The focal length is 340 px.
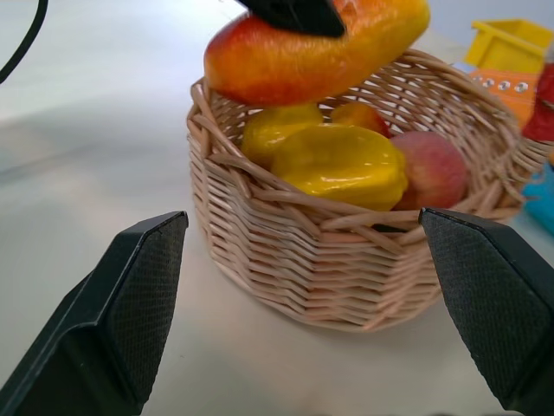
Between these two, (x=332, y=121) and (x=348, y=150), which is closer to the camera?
(x=348, y=150)

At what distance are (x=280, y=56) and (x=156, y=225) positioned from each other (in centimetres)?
11.0

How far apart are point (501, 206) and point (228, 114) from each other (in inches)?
7.02

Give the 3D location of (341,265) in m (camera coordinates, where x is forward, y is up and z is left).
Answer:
(0.159, -0.027, -0.032)

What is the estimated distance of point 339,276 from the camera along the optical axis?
16.3cm

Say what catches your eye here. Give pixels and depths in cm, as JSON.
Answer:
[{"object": "yellow starfruit", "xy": [343, 165], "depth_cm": 20.6}]

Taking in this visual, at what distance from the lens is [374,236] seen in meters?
0.140

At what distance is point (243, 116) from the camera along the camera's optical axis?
26.5cm

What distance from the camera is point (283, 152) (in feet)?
0.744

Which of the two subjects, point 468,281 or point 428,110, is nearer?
point 468,281

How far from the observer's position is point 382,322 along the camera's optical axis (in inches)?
7.67

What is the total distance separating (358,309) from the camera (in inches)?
7.24

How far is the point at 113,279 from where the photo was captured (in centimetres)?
6.3

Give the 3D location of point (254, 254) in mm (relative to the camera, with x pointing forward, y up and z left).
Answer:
(179, -25, 10)

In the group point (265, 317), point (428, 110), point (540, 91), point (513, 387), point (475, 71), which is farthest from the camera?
point (475, 71)

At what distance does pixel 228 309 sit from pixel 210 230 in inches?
1.92

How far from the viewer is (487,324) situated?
0.071 meters

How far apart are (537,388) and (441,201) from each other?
17.9 centimetres
